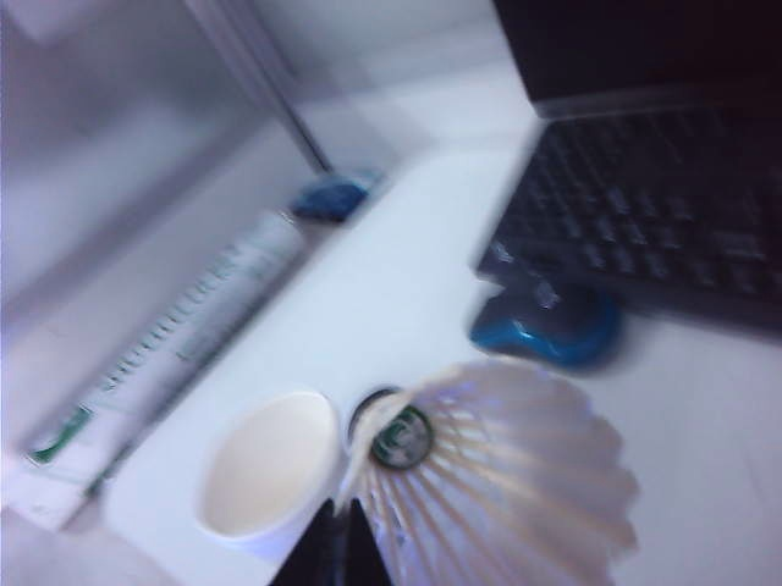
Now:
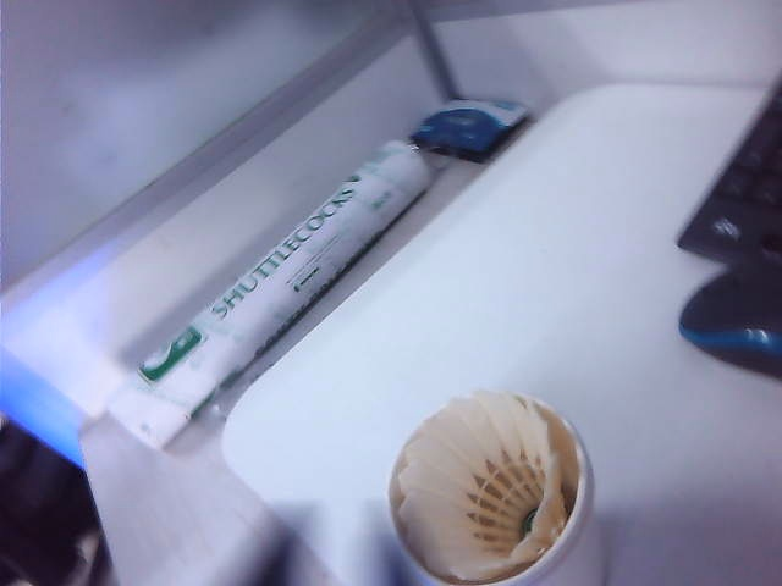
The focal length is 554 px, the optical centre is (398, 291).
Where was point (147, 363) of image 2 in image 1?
[38, 445]
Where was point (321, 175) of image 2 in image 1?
[207, 251]
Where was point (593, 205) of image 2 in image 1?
[420, 251]
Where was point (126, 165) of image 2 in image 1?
[10, 263]
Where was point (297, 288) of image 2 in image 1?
[184, 357]
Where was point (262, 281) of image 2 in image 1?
[147, 355]
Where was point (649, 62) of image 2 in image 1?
[463, 129]
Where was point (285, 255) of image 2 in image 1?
[170, 329]
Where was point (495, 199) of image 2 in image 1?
[348, 255]
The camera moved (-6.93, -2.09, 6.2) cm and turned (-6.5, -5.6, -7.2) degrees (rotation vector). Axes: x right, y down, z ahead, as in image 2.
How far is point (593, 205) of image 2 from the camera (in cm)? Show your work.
Same point in image 1: (420, 251)
Lens distortion: small
Corrected for the turn = (420, 251) rotated by (6.5, 5.6, 7.2) degrees = (484, 193)
Shift in x = 484 − 593 = -109 px
Pixels from centre = 484 − 398 = 86 px
Depth = (focal length × move right − pixels from centre × move ahead) ÷ shift = (554 × (-6.93) − 86 × 6.2) ÷ (-109) = (-3839.22 − 533.2) ÷ (-109) = -4372.42 ÷ (-109) = 40.1 cm
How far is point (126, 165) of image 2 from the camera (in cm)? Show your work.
Same point in image 1: (10, 263)
Lens distortion: small
Corrected for the turn = (10, 263) rotated by (6.5, 5.6, 7.2) degrees = (90, 160)
Shift in x = 90 − 126 = -36 px
Pixels from centre = 90 − 398 = -308 px
Depth = (focal length × move right − pixels from centre × move ahead) ÷ shift = (554 × (-6.93) − (-308) × 6.2) ÷ (-36) = (-3839.22 − (-1909.6)) ÷ (-36) = -1929.62 ÷ (-36) = 53.6 cm
